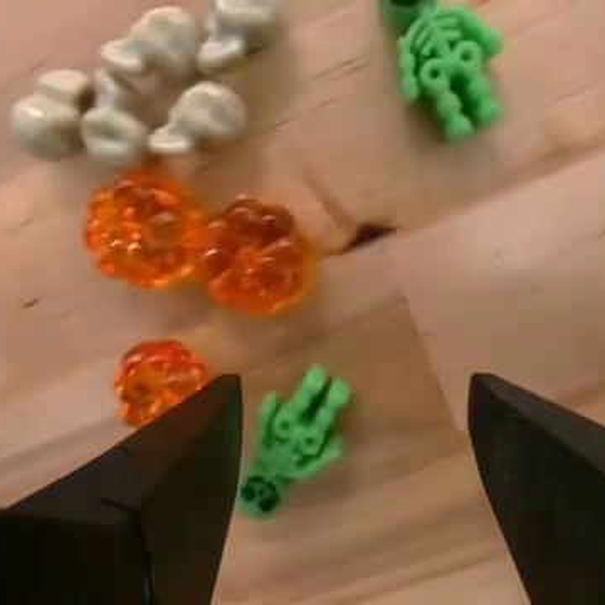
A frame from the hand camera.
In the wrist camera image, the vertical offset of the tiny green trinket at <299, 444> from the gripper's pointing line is 0.011 m down.
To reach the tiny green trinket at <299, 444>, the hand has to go left.
